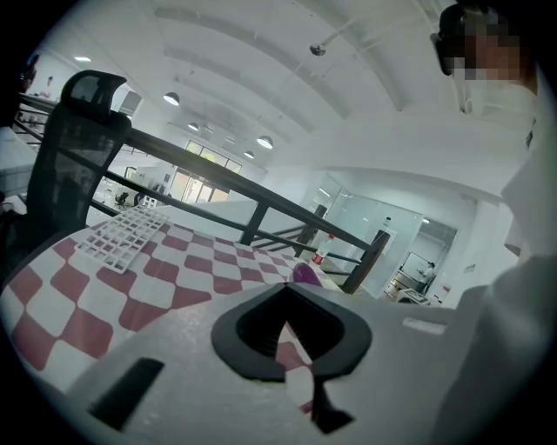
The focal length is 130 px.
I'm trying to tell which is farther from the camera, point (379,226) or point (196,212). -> point (379,226)
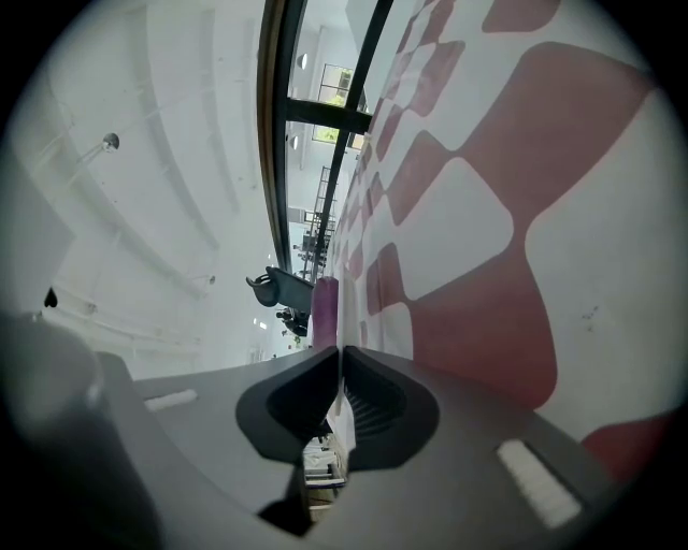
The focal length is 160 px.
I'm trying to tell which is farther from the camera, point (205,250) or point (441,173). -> point (205,250)
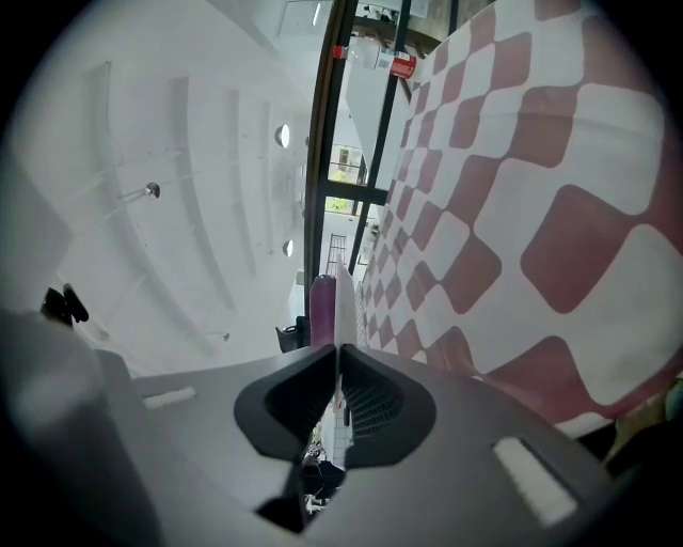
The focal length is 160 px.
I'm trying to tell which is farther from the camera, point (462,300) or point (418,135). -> point (418,135)
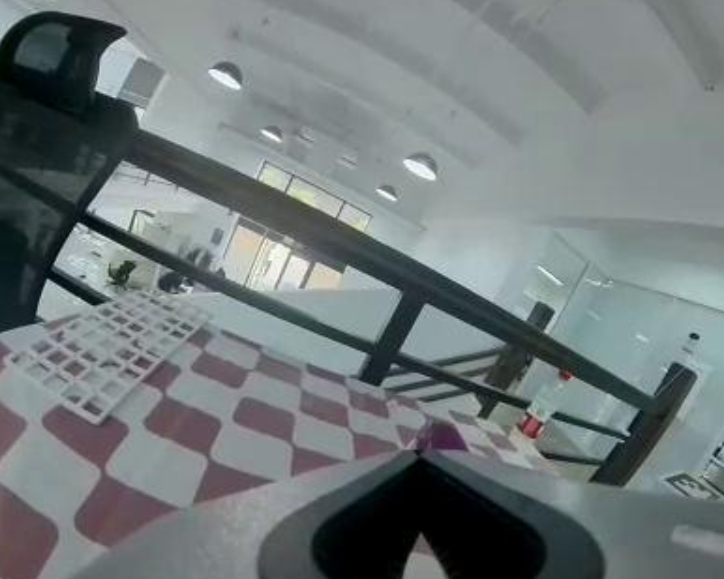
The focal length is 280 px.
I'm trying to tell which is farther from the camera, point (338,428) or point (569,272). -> point (569,272)
